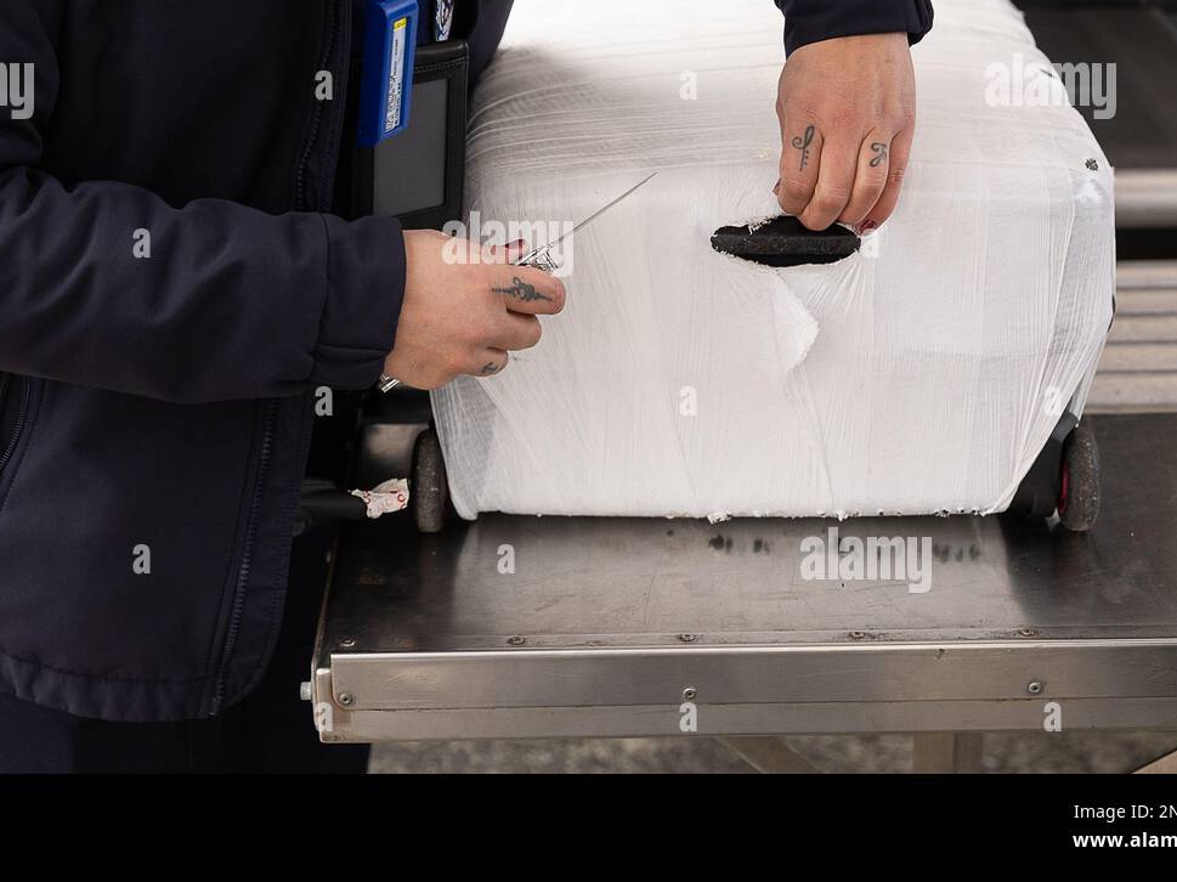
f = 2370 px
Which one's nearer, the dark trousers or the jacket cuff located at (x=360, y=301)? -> the jacket cuff
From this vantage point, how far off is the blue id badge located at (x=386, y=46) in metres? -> about 1.51 m
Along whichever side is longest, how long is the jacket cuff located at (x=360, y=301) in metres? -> about 0.11 m
